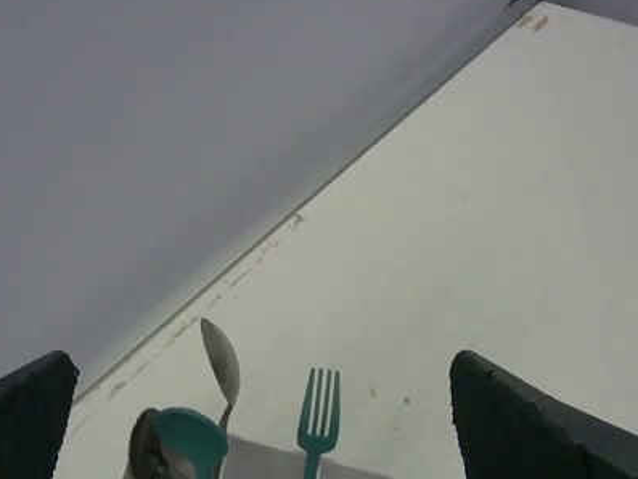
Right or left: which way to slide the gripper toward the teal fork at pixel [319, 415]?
Right.
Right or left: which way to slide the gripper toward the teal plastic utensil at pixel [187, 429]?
Left.
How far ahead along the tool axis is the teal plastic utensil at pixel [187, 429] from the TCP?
~8.6 cm.
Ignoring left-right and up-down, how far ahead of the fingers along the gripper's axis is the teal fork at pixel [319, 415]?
~10.2 cm.
